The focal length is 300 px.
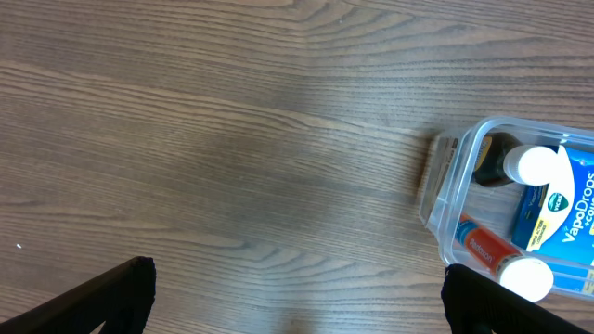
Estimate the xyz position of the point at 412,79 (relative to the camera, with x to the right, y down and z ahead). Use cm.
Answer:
(12.5, -9.7, 32.9)

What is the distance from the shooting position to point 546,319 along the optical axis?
0.06m

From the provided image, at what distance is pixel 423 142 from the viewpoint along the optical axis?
337 mm

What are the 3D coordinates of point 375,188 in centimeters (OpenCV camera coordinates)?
(8.9, 2.4, 34.7)

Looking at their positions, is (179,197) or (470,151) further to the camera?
(179,197)

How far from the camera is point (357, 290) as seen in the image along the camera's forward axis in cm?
36.4

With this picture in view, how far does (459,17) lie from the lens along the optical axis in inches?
12.52

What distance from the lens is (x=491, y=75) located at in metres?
0.32

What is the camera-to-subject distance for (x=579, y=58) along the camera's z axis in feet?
1.04

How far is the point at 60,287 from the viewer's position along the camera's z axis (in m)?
0.39

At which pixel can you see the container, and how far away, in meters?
[447, 189], 0.260 meters

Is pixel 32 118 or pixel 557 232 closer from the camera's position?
pixel 557 232

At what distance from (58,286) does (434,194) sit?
470 millimetres

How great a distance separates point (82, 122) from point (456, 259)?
0.43 m

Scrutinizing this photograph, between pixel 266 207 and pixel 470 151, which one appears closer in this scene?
pixel 470 151

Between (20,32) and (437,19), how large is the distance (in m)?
0.47

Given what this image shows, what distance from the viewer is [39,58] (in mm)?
350

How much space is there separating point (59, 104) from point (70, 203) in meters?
0.12
